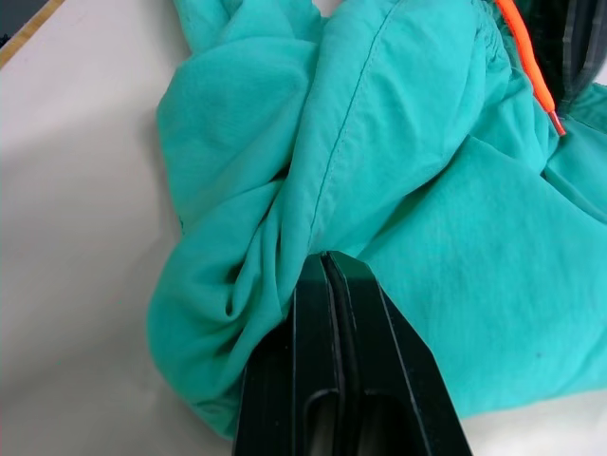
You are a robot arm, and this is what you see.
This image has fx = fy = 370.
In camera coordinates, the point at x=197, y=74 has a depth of 3.7 inches.
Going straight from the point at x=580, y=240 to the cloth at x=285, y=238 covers 3.4 inches.
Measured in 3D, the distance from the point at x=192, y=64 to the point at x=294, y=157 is 1.5 inches.
